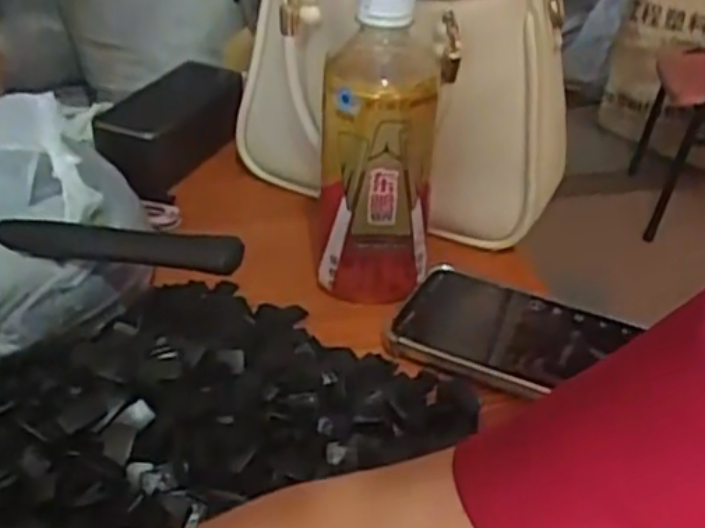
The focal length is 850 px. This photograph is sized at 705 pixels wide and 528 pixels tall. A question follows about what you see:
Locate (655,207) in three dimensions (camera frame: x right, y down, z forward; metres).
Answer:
(0.587, -0.110, 1.637)

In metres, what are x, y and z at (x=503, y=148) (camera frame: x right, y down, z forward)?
(0.093, -0.071, 0.528)

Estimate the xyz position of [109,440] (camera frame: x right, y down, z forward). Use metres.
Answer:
(-0.112, 0.081, 0.398)

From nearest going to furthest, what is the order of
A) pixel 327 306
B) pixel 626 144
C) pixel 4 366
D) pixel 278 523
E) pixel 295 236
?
1. pixel 278 523
2. pixel 4 366
3. pixel 327 306
4. pixel 295 236
5. pixel 626 144

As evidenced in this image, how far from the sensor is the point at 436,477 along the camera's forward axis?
24.6 cm

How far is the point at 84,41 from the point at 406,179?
1.35 meters

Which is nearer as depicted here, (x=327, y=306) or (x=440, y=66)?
(x=440, y=66)

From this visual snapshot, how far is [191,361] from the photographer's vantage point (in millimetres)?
423

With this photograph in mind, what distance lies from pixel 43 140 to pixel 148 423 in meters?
0.17

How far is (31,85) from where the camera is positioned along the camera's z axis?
78.42 inches

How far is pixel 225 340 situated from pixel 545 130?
24.7cm

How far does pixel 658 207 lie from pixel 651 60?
39.8 cm

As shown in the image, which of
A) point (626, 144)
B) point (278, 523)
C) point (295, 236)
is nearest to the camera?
point (278, 523)

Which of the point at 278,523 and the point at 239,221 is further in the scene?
the point at 239,221

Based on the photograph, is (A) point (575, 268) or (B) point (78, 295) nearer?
(B) point (78, 295)

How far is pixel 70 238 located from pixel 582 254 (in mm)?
1235

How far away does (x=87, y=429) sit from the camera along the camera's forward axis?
394 millimetres

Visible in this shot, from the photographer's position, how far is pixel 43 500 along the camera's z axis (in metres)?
0.37

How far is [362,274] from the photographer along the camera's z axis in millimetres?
507

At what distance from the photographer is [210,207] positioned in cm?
60.5

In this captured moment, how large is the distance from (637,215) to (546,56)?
3.925 feet

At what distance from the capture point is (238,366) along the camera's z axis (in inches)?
16.73

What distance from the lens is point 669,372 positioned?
219 mm
